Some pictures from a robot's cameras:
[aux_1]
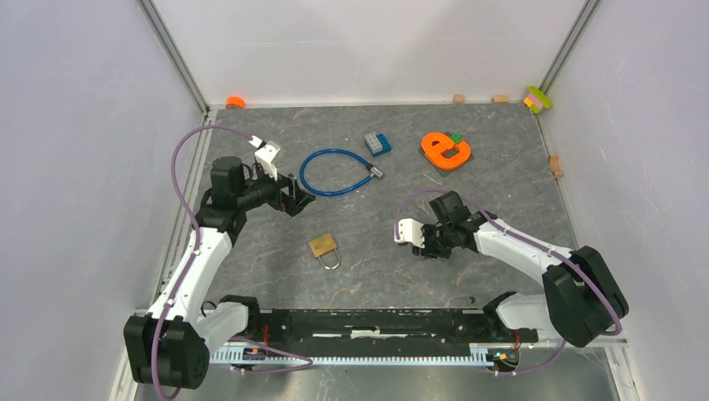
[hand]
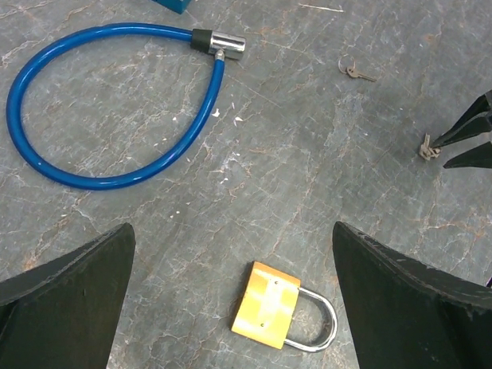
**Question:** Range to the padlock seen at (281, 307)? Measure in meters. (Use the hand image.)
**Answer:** 0.315 m

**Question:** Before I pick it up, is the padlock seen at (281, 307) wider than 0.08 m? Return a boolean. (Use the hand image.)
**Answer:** false

